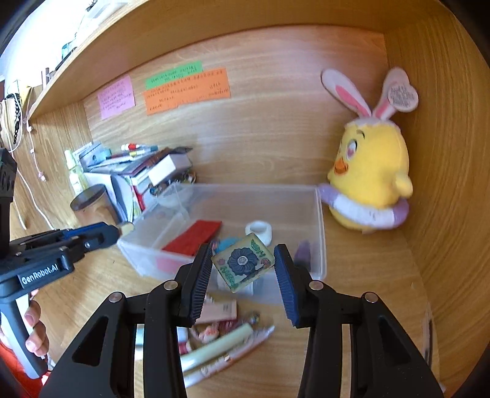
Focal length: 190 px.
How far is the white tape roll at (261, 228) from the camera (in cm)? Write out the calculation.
Physical size ≈ 4.1 cm
Edges: (248, 223), (271, 237)
Size in the image = √((271 − 248)² + (237 − 223)²) = 27 px
Depth = focal length × physical size / size in the image = 190 × 4.1 / 27 = 28.9 cm
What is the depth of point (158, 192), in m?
0.374
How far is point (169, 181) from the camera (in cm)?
39.3
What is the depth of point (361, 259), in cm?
22.7
